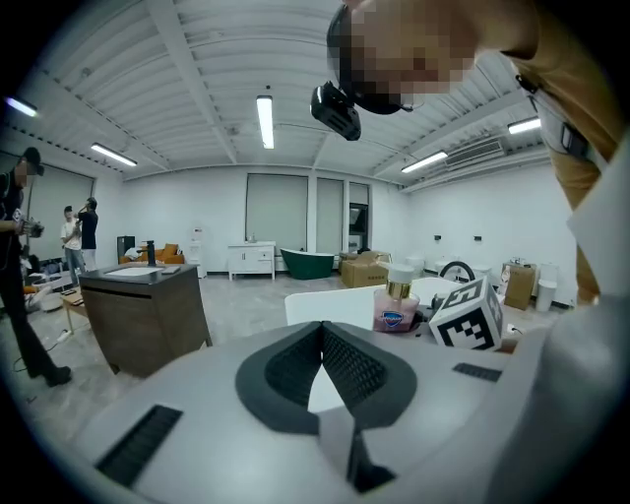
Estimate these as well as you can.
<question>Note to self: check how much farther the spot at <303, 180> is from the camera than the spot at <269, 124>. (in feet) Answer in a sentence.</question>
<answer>The spot at <303, 180> sits 6.4 feet further back.</answer>
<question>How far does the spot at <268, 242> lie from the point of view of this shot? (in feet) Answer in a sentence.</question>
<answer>It's 10.5 feet away.</answer>
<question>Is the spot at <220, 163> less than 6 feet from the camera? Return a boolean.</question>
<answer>false</answer>
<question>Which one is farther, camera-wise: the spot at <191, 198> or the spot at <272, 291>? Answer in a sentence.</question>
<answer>The farther one is the spot at <191, 198>.</answer>
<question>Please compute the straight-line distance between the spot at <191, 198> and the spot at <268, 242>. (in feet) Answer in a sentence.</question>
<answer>I'd say 7.5 feet.</answer>
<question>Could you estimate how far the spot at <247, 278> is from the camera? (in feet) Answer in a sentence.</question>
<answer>It's roughly 10.1 feet from the lens.</answer>
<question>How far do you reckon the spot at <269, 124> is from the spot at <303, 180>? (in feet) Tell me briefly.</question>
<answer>Straight line: 6.5 feet.</answer>
